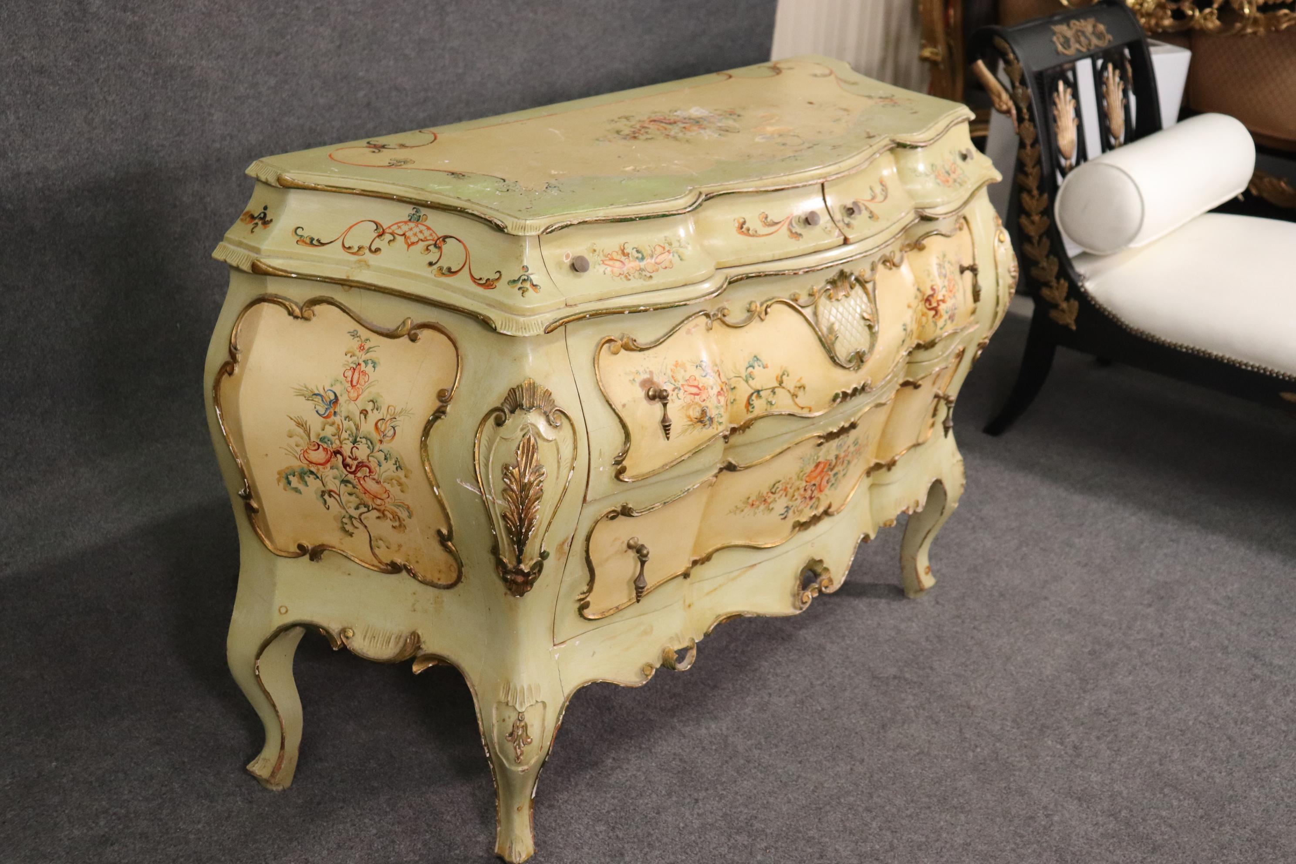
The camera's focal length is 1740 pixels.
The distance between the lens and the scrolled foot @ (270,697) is 263 cm.
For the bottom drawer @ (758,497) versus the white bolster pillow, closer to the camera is the bottom drawer.
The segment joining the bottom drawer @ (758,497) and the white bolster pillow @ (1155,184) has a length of 127 cm.
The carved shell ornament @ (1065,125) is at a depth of 349 cm.
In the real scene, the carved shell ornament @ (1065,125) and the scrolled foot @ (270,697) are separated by 194 cm, point to point.
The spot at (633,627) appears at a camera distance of 255 cm.
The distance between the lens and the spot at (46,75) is 278 cm.
